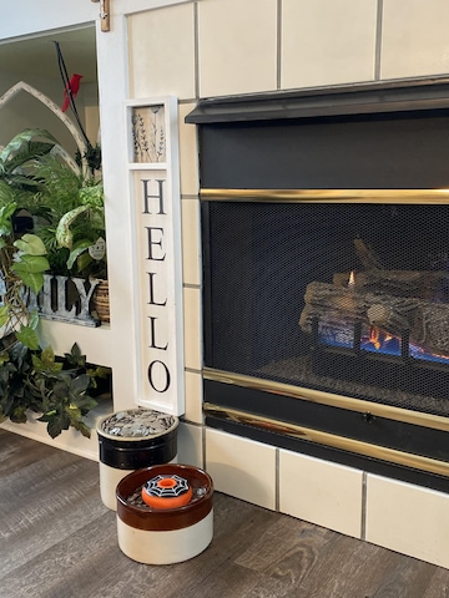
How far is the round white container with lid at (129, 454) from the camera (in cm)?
143.1
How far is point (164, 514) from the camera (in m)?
1.25
